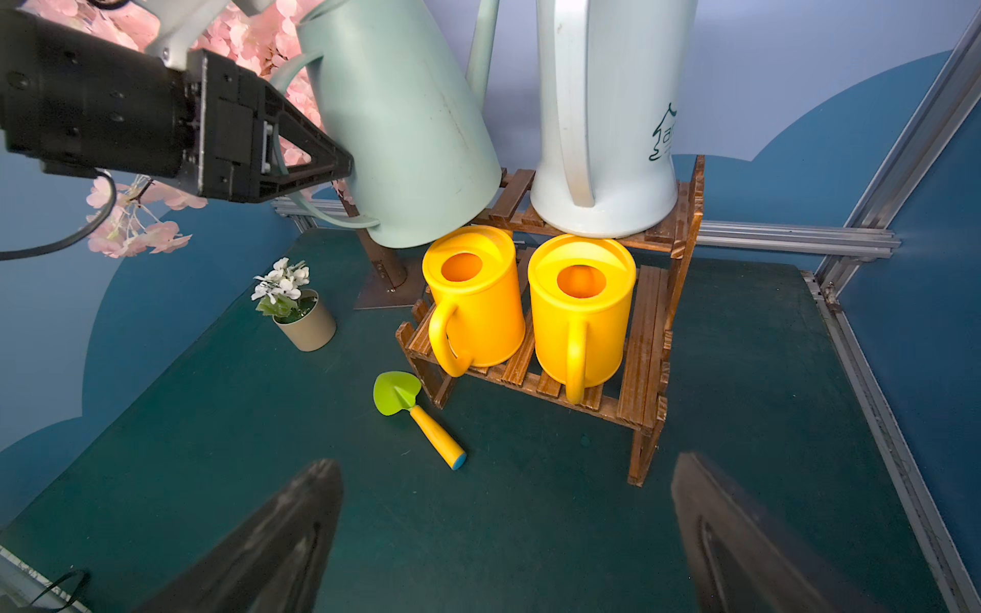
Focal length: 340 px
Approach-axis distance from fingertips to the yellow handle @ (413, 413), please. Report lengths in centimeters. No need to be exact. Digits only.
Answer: 32
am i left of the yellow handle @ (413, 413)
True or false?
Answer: false
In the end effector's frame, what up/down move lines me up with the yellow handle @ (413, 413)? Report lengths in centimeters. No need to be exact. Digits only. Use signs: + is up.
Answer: -29
